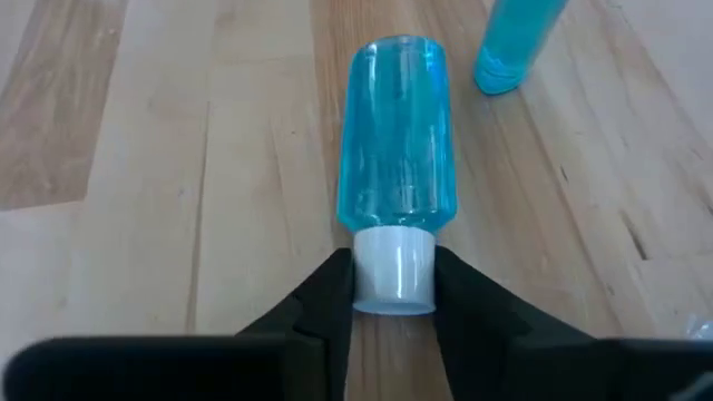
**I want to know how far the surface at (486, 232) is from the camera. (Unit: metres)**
Somewhere near 0.103 metres.

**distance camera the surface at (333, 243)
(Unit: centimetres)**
10.4 centimetres.

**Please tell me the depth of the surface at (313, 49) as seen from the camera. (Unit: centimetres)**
Somewhere near 13.3 centimetres.

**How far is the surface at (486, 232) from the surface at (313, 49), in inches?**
The distance is about 3.5 inches.

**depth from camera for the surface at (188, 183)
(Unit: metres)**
Close to 0.114 metres.

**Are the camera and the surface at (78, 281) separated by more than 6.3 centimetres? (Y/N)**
Y

